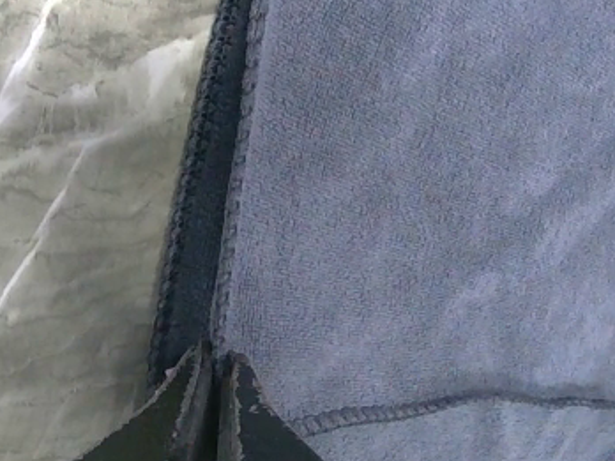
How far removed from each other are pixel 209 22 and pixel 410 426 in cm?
14.4

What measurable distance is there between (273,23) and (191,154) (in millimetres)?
35

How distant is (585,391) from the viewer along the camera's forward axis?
278 millimetres

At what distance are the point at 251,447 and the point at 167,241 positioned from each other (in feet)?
0.28

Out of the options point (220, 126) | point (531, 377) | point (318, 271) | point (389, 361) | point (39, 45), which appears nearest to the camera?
point (39, 45)

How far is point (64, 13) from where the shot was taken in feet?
0.45

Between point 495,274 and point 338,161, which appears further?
point 495,274

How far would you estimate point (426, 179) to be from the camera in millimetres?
196

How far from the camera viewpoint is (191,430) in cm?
9.8

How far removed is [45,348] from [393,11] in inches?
4.58

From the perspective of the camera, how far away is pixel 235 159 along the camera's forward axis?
0.543 ft

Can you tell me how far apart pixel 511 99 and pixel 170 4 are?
10.2cm

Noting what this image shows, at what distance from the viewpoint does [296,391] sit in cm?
19.4

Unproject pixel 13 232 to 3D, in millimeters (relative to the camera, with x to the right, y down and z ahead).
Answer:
(-63, 0, 144)

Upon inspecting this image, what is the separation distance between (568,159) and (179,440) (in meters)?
0.17

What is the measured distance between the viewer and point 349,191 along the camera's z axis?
7.21 inches

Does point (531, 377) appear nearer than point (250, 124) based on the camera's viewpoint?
No

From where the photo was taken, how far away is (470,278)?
21.7 cm

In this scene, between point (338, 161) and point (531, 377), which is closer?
point (338, 161)

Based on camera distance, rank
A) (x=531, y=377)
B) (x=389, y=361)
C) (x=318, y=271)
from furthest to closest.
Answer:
(x=531, y=377)
(x=389, y=361)
(x=318, y=271)

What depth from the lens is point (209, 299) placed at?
0.17m

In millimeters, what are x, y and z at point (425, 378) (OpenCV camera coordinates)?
(38, 48, 224)

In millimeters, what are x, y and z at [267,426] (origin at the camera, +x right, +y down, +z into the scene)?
(-6, 28, 98)
